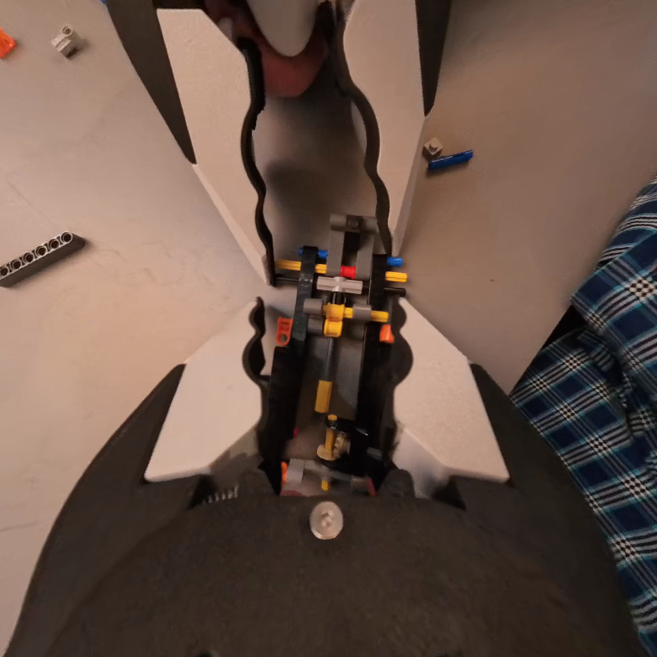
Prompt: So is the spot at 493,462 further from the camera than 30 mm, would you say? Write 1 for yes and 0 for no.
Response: 1

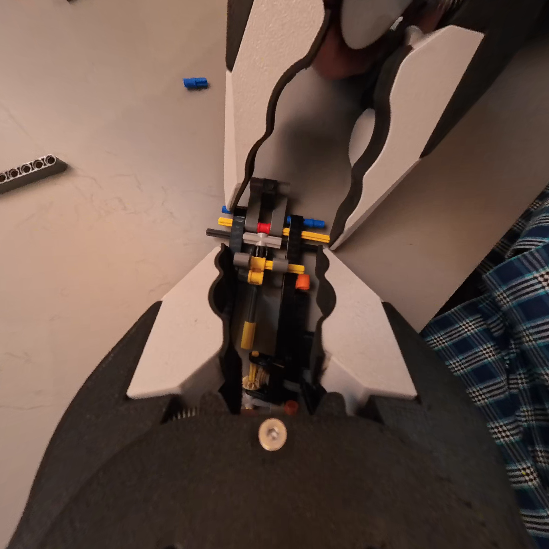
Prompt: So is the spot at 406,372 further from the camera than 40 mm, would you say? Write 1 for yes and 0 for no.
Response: 1

